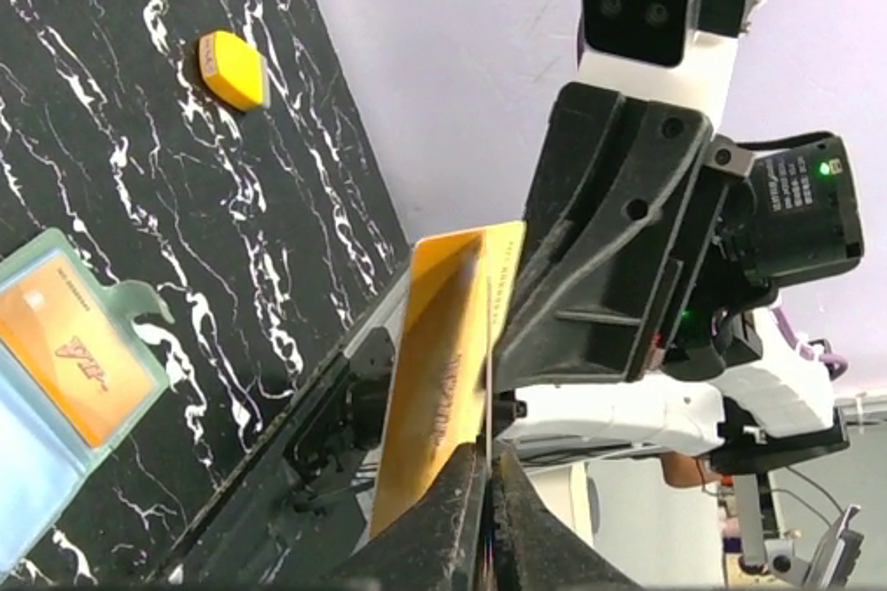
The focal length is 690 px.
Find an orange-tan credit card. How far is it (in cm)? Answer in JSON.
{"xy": [46, 317], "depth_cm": 32.9}
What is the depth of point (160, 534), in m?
0.386
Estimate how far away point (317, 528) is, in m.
0.527
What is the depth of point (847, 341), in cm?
77.2
